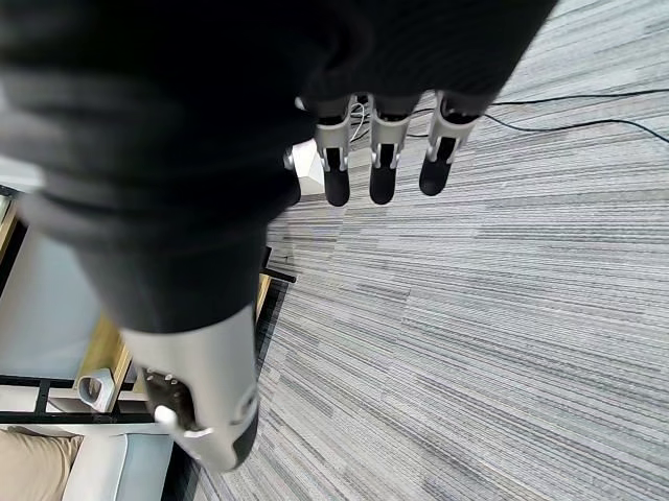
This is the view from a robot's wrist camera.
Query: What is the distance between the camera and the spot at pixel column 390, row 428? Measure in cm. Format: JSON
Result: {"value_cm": 75.4}
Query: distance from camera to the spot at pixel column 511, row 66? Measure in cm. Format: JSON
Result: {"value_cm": 6.5}
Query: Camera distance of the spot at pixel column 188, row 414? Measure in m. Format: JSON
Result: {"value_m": 0.060}
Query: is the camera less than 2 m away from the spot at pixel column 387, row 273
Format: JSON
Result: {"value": true}
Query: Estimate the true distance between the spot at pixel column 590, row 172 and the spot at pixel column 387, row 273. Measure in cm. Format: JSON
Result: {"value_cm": 47.2}
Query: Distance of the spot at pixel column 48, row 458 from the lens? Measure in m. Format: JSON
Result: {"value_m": 1.296}
